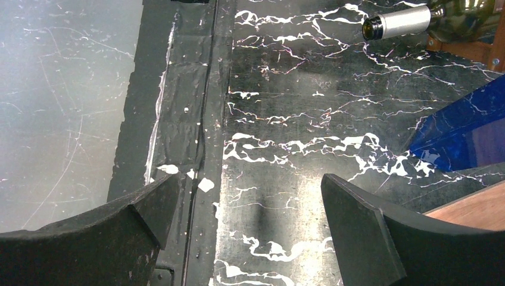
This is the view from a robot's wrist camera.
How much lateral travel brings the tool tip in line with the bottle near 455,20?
It's 237 millimetres to the right.
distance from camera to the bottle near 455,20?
294 millimetres from the camera.
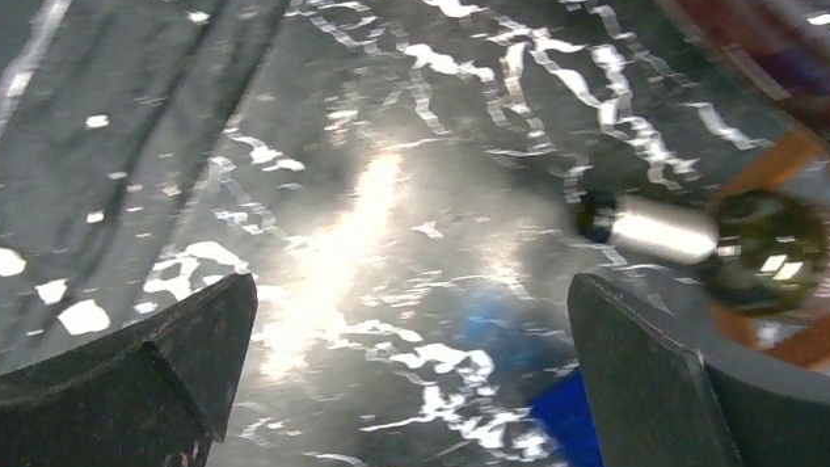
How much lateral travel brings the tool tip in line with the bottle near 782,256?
It's 195 millimetres to the right.
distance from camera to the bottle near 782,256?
298 millimetres from the camera.
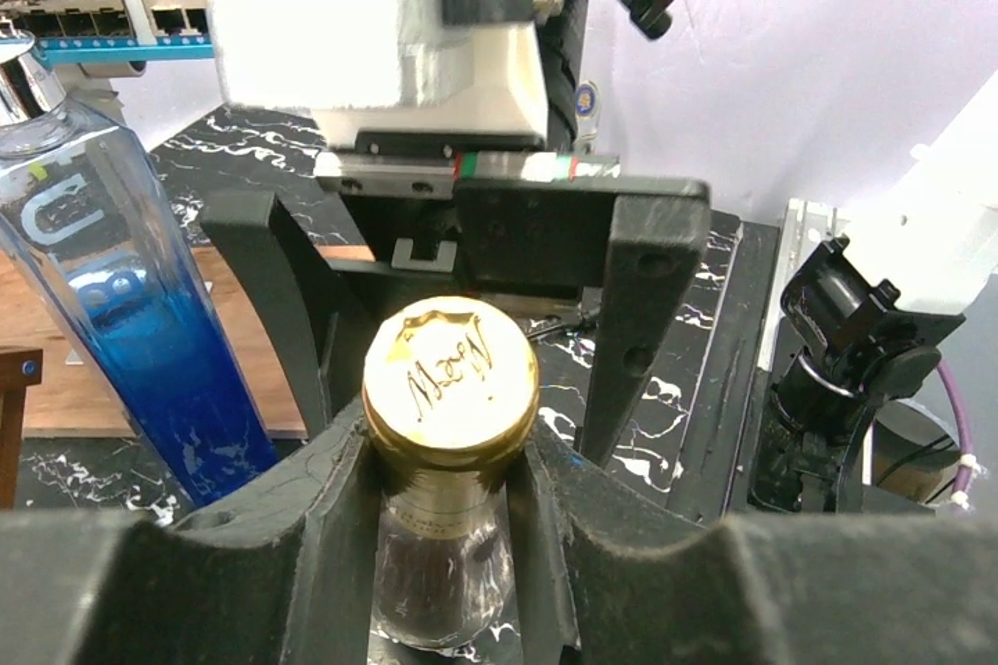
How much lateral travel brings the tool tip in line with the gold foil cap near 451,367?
It's 2 millimetres to the right.
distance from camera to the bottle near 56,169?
219 millimetres from the camera.
